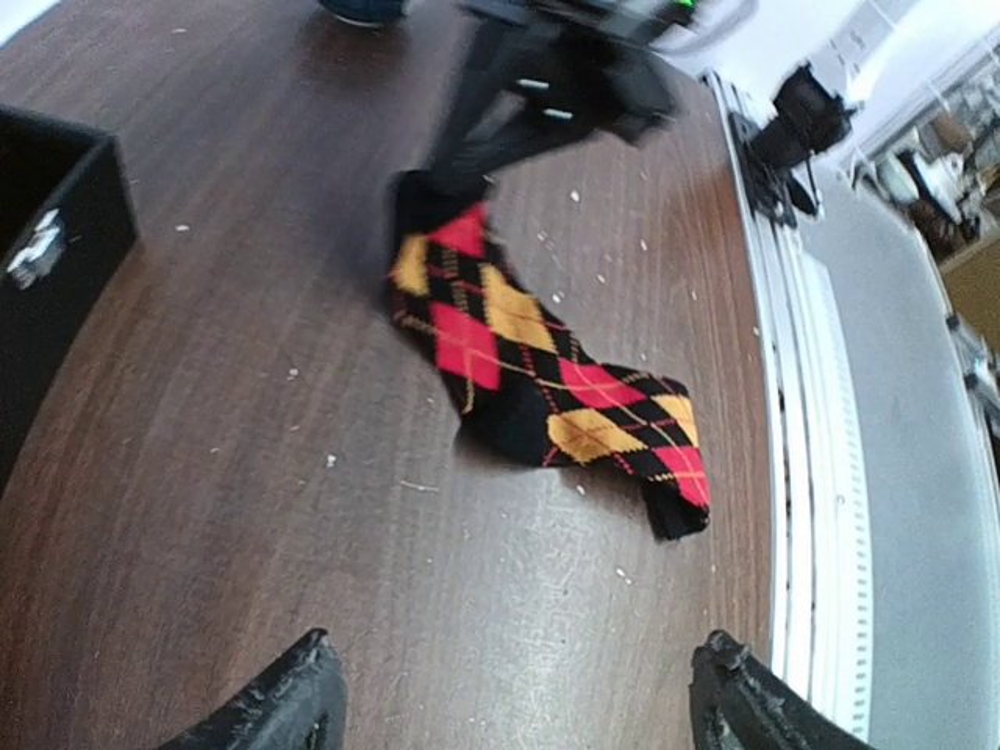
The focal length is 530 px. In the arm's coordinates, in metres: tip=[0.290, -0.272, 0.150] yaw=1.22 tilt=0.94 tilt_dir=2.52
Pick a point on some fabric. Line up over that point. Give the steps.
Fabric: pixel (550, 407)
Going straight down, the gripper lands at: (405, 642)
Error right in the image ≈ 0.070 m
Error up in the image ≈ 0.127 m
Image right, in the arm's axes = (cos(yaw), sin(yaw)) = (cos(1.22), sin(1.22)) = (0.344, 0.939)
Image up, in the arm's axes = (-sin(yaw), cos(yaw)) = (-0.939, 0.344)
Move = error right × image right + error up × image up = 0.070 × (0.344, 0.939) + 0.127 × (-0.939, 0.344) = (-0.095, 0.109) m
Goal = tip + move = (0.290, -0.272) + (-0.095, 0.109) = (0.195, -0.163) m
Length of the move = √((-0.095)² + 0.109²) = 0.145 m
Lined up already (within 0.02 m)? 0.145 ≥ 0.02, so no
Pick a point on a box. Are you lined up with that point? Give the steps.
Box: pixel (67, 225)
Going straight down, the gripper lands at: (405, 642)
Error right in the image ≈ -0.180 m
Error up in the image ≈ 0.141 m
Image right, in the arm's axes = (cos(yaw), sin(yaw)) = (cos(1.22), sin(1.22)) = (0.344, 0.939)
Image up, in the arm's axes = (-sin(yaw), cos(yaw)) = (-0.939, 0.344)
Move = error right × image right + error up × image up = -0.180 × (0.344, 0.939) + 0.141 × (-0.939, 0.344) = (-0.194, -0.121) m
Goal = tip + move = (0.290, -0.272) + (-0.194, -0.121) = (0.096, -0.393) m
Length of the move = √((-0.194)² + (-0.121)²) = 0.229 m
Lined up (within 0.02 m)? 0.229 ≥ 0.02, so no
